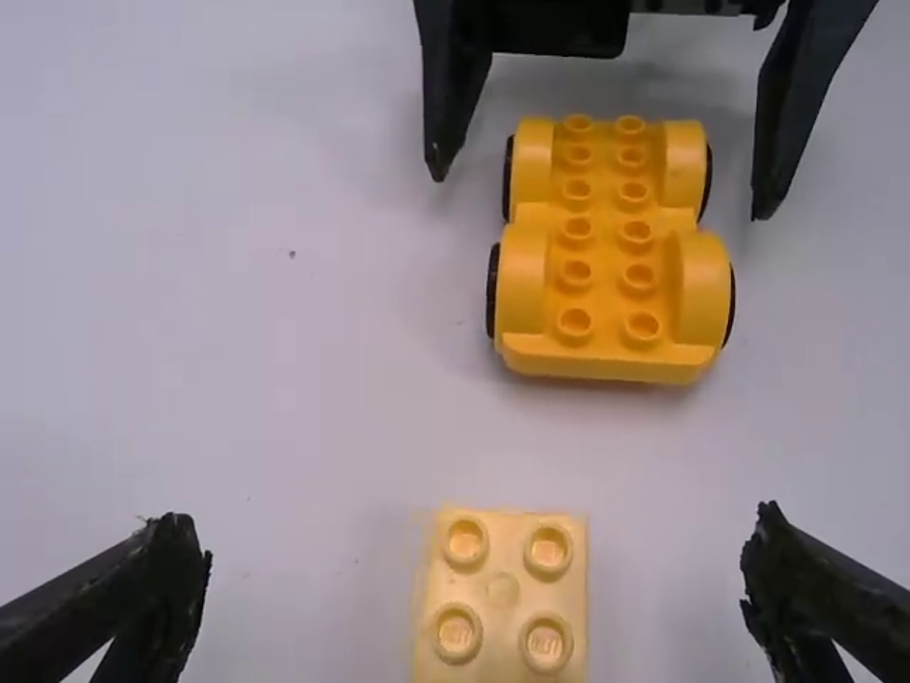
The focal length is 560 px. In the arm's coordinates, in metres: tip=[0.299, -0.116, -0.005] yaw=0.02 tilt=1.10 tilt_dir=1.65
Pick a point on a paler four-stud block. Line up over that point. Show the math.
Paler four-stud block: pixel (502, 605)
Going straight down, the gripper lands at: (478, 569)
Error right in the picture ≈ 0.004 m
Error up in the picture ≈ -0.006 m
Picture right, in the arm's axes = (cos(yaw), sin(yaw)) = (cos(0.02), sin(0.02)) = (1.000, 0.020)
Picture up, in the arm's axes = (-sin(yaw), cos(yaw)) = (-0.020, 1.000)
Move = error right × picture right + error up × picture up = 0.004 × (1.000, 0.020) + (-0.006) × (-0.020, 1.000) = (0.004, -0.006) m
Goal = tip + move = (0.299, -0.116) + (0.004, -0.006) = (0.303, -0.122) m
Distance to move = √(0.004² + (-0.006)²) = 0.007 m
Already lined up (within 0.02 m)? 0.007 < 0.02, so yes
